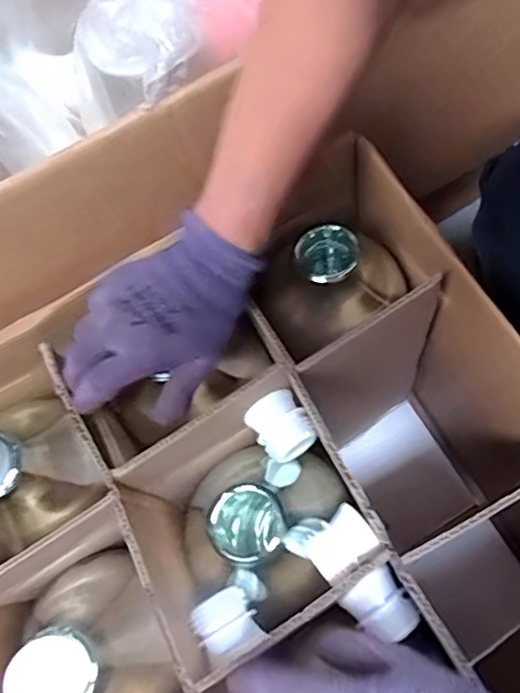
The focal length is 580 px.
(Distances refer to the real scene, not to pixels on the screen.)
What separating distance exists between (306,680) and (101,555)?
0.791ft

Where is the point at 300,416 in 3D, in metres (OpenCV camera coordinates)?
(0.032, 0.052, 0.427)

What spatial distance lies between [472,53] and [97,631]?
562 mm

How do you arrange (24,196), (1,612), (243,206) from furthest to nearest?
(1,612)
(24,196)
(243,206)

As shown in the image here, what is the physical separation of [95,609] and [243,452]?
0.155 m

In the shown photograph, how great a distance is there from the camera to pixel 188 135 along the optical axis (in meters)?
0.440

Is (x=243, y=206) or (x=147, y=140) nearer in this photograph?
(x=243, y=206)

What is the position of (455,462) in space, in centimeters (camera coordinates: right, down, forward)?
(25.0, 14.7, 70.4)

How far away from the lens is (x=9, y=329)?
1.489 ft

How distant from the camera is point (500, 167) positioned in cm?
36.4

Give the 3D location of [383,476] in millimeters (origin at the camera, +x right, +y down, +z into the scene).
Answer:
(153, 160, 689)

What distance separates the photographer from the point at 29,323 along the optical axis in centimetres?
45.5

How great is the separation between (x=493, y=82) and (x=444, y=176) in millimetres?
115

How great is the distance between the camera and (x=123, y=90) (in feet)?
1.469

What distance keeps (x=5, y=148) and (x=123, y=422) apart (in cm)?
22.8

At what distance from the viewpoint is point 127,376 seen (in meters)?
0.385

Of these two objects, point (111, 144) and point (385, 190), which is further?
point (385, 190)

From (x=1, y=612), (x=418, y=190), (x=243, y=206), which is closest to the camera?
(x=243, y=206)

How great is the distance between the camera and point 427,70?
1.672 ft

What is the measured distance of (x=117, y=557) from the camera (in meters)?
0.468

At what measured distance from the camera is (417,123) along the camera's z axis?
1.831 feet

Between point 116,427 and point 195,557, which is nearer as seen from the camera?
point 195,557

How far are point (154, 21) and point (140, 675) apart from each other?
44.5cm
